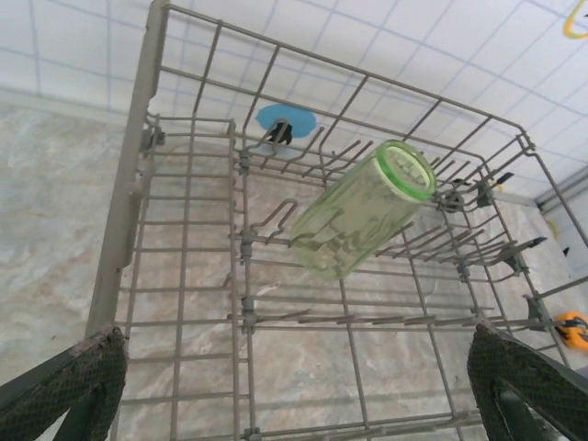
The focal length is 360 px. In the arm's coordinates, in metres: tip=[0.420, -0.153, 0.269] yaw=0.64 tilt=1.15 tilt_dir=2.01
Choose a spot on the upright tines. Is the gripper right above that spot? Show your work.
Upright tines: at (276, 213)
Going straight down, the gripper lands at: (166, 435)
Error right in the image ≈ 0.082 m
Error up in the image ≈ 0.239 m
Image right, in the arm's axes = (cos(yaw), sin(yaw)) = (cos(0.64), sin(0.64)) = (0.802, 0.597)
Image up, in the arm's axes = (-sin(yaw), cos(yaw)) = (-0.597, 0.802)
Move = error right × image right + error up × image up = 0.082 × (0.802, 0.597) + 0.239 × (-0.597, 0.802) = (-0.077, 0.241) m
New position = tip + move = (0.420, -0.153) + (-0.077, 0.241) = (0.343, 0.088) m
Length of the move = √((-0.077)² + 0.241²) = 0.253 m
Lined up (within 0.02 m)? 0.253 ≥ 0.02, so no
